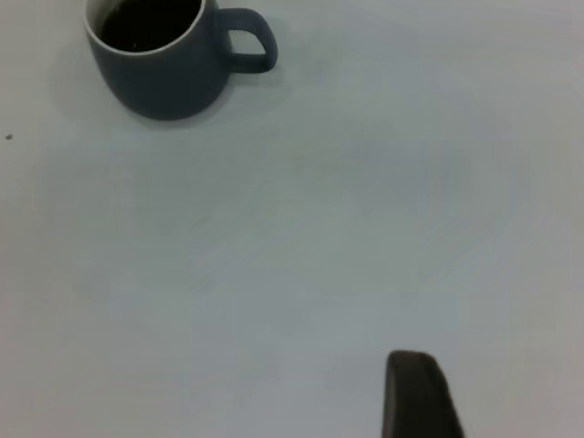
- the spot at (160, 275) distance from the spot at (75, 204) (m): 0.08
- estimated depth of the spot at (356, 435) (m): 0.44
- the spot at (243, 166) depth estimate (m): 0.51
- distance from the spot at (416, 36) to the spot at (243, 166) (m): 0.16
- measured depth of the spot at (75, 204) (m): 0.51
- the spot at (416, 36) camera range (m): 0.55
